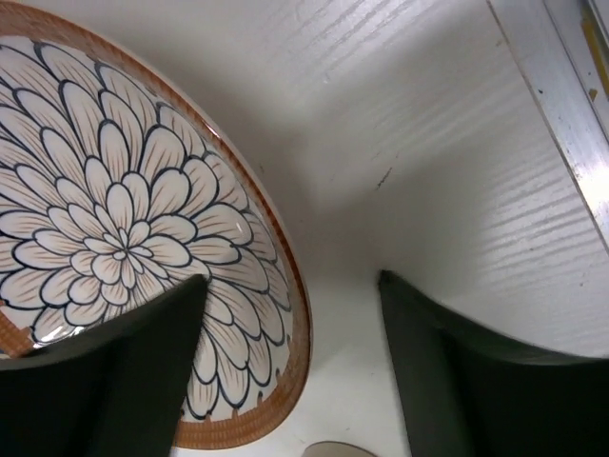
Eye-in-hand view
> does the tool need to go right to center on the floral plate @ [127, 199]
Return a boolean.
False
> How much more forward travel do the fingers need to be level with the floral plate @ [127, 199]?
About 3.7 cm.
